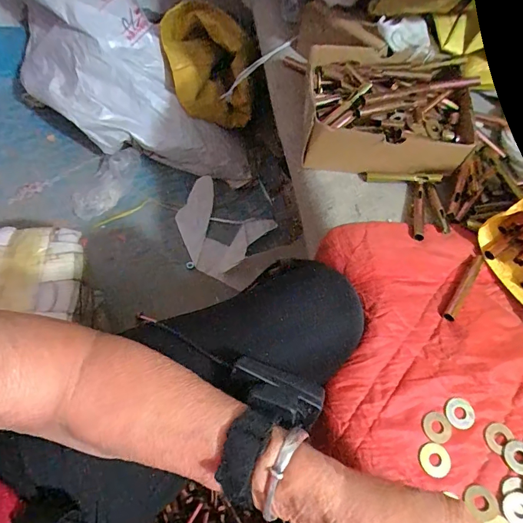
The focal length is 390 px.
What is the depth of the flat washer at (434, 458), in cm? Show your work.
Opposite edges: (435, 443), (435, 478)
Real size ≈ 2.9 cm
Apparent size = 478 - 443 = 35 px
Distance = focal length × real size / apparent size = 390 × 2.9 / 35 = 32.3 cm
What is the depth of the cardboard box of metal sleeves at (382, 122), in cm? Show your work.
Opposite edges: (304, 110), (473, 111)
Real size ≈ 21.0 cm
Apparent size = √((473 - 304)² + (111 - 110)²) = 169 px
Distance = focal length × real size / apparent size = 390 × 21.0 / 169 = 48.5 cm
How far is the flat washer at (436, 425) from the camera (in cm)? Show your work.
Opposite edges: (436, 411), (436, 443)
Real size ≈ 2.6 cm
Apparent size = 443 - 411 = 32 px
Distance = focal length × real size / apparent size = 390 × 2.6 / 32 = 31.7 cm
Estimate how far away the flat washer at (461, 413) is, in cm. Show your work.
Opposite edges: (459, 397), (459, 430)
Real size ≈ 2.8 cm
Apparent size = 430 - 397 = 33 px
Distance = focal length × real size / apparent size = 390 × 2.8 / 33 = 33.1 cm
